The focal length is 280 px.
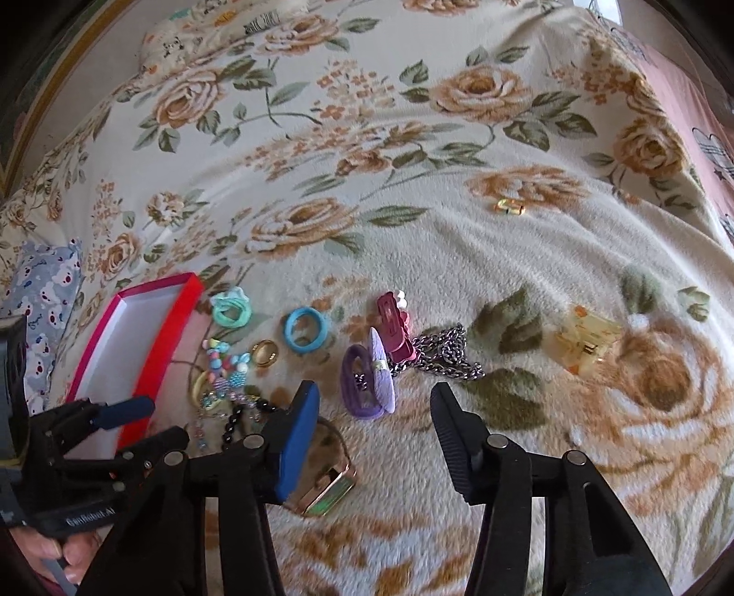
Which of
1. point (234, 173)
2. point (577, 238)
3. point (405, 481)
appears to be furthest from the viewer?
point (234, 173)

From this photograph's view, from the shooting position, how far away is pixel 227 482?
2.25 inches

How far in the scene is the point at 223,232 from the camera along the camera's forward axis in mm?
372

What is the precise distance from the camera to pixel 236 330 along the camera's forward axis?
0.778 ft

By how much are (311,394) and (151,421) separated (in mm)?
212

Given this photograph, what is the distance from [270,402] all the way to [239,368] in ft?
0.142

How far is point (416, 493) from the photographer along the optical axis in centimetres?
11.7

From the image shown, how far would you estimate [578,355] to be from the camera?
133 mm

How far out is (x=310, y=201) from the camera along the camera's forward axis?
343mm

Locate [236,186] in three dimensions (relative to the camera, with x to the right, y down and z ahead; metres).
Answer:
(-0.264, -0.247, 0.461)

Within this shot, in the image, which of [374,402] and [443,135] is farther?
[443,135]

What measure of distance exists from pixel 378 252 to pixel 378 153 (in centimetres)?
24.5

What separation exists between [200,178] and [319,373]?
0.518m

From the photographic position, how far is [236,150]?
432mm

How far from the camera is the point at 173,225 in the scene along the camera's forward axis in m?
0.461

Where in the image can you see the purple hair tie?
(369, 383)

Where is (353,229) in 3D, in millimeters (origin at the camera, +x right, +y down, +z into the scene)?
(-19, -85, 276)

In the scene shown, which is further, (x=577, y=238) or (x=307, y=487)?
(x=577, y=238)
